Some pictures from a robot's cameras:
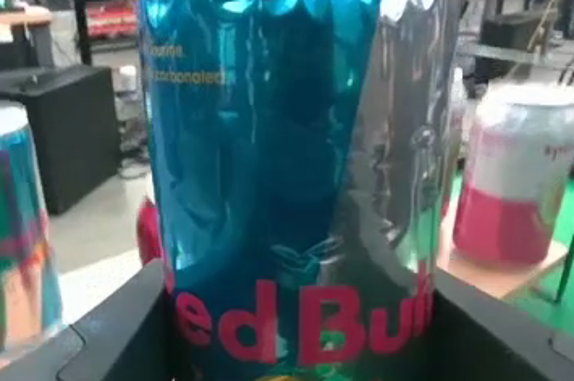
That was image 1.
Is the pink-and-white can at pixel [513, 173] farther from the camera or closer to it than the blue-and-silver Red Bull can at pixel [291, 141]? Farther.
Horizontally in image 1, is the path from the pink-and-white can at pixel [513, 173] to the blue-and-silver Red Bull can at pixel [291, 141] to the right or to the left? Left.
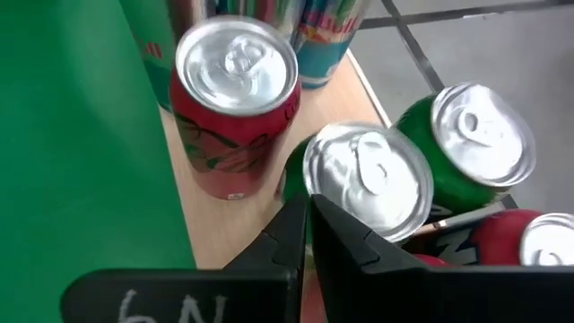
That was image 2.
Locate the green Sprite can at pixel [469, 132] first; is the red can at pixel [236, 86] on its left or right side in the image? Left.
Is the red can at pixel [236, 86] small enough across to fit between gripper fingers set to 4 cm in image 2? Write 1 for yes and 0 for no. 0
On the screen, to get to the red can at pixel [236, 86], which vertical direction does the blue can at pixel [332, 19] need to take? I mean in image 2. Down.
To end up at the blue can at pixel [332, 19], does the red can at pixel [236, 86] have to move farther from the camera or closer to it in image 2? Farther.
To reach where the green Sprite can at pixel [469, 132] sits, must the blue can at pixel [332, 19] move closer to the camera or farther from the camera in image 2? Closer.
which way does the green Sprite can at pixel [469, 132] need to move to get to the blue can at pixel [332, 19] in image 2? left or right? Left.
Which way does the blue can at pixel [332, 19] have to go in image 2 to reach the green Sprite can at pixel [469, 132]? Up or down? Down.
